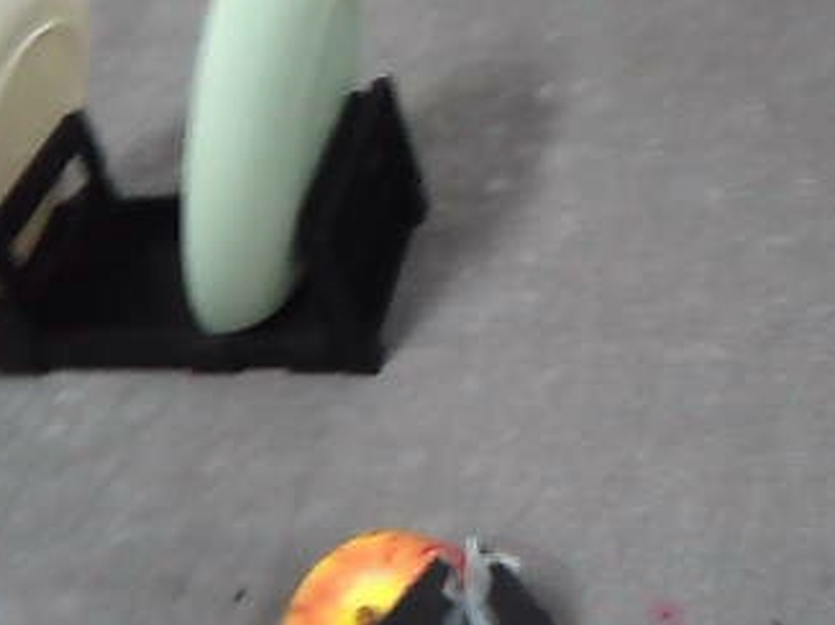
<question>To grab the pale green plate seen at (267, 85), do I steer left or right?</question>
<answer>left</answer>
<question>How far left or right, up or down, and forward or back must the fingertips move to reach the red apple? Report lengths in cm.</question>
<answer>4.0 left, 12.4 down and 18.1 forward</answer>
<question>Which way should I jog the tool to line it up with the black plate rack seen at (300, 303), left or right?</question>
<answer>left</answer>
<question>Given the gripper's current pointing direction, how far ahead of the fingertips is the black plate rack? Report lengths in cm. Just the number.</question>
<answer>36.1</answer>
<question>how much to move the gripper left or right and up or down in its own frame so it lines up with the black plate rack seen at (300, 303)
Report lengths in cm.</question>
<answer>7.7 left and 8.6 down</answer>
